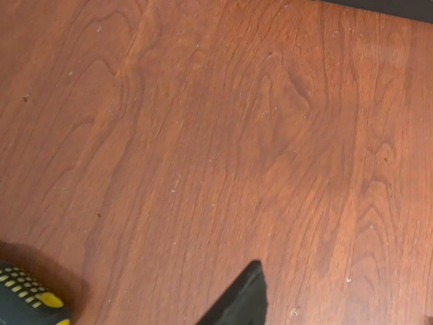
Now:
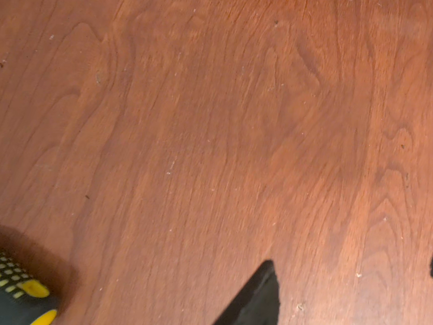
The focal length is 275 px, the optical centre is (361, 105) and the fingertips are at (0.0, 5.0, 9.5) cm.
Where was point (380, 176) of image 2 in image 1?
[365, 187]
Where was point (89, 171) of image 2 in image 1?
[101, 192]
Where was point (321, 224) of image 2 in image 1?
[313, 233]
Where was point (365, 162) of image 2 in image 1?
[352, 175]
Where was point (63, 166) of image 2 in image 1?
[78, 188]
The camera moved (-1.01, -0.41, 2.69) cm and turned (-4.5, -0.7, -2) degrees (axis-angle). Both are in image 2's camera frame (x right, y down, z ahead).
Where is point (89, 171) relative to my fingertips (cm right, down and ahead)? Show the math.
Match in image 1: (101, 192)
Lens distortion: small
Without the rotation = (101, 192) rotated by (4.5, 0.7, 2) degrees = (110, 159)
Shift in x = 110 - 89 = 21 px
Pixels from centre = 110 - 361 = -251 px
Depth = (focal length * move right - pixels from centre * move ahead) / shift = (275 * (-1.01) - (-251) * 2.69) / 21 = (-277.75 - (-675.19)) / 21 = 397.44 / 21 = 18.9 cm
Right of the camera ~ -18.7 cm
Down from the camera ~ 4.2 cm
Offset = (right, down, depth) - fingertips = (-18.7, 4.2, 18.9) - (0.0, 5.0, 9.5) = (-18.7, -0.8, 9.4) cm
If I closed now, would that point be between the fingertips? no
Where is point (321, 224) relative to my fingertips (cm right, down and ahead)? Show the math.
Match in image 1: (313, 233)
Lens distortion: small
Without the rotation = (313, 233) rotated by (4.5, 0.7, 2) degrees = (314, 206)
Shift in y = 206 - 224 = -18 px
Pixels from centre = 206 - 105 = 101 px
Depth = (focal length * move down - pixels from centre * move ahead) / shift = (275 * (-0.41) - 101 * 2.69) / (-18) = (-112.75 - 271.69) / (-18) = -384.44 / (-18) = 21.4 cm
Right of the camera ~ -3.1 cm
Down from the camera ~ 8.6 cm
Offset = (right, down, depth) - fingertips = (-3.1, 8.6, 21.4) - (0.0, 5.0, 9.5) = (-3.1, 3.6, 11.9) cm
If I closed now, would that point be between the fingertips? no
